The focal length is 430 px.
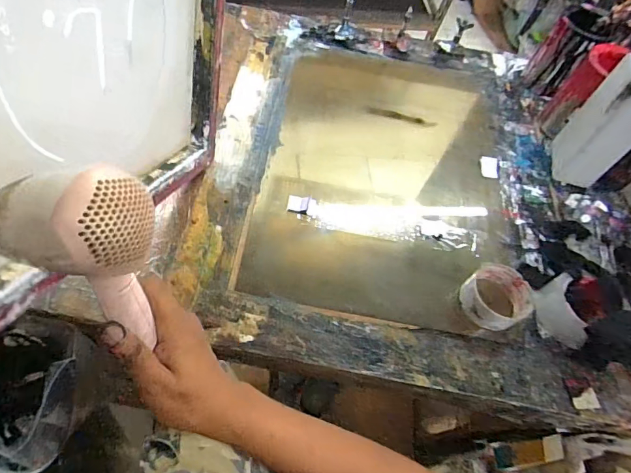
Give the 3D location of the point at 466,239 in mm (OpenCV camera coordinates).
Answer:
(236, 4, 699)

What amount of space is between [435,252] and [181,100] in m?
0.447

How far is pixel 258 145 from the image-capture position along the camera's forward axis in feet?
2.393

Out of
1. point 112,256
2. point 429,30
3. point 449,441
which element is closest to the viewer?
point 112,256

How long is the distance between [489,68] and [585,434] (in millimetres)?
701

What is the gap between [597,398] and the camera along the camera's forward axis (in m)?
0.598

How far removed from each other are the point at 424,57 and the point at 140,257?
841 millimetres

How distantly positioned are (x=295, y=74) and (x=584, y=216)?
56.6 cm

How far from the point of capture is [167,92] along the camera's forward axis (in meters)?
0.549

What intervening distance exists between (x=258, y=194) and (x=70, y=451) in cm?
83.0

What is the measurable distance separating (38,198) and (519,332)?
592 mm

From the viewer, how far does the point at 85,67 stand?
0.388 meters

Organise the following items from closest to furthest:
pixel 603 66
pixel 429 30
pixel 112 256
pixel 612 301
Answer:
pixel 112 256, pixel 612 301, pixel 603 66, pixel 429 30

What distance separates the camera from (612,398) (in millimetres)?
604

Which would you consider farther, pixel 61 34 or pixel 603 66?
pixel 603 66

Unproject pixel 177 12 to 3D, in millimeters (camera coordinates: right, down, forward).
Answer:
(-173, -281, 508)

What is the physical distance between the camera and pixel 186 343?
33.1cm

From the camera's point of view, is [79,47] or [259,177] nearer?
[79,47]

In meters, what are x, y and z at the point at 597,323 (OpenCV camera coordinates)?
(0.377, 0.115, 0.615)

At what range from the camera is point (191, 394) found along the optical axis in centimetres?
32.4

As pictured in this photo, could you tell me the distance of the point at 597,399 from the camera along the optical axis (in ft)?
1.956

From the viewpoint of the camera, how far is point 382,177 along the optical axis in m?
0.735

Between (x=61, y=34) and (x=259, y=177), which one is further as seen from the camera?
(x=259, y=177)
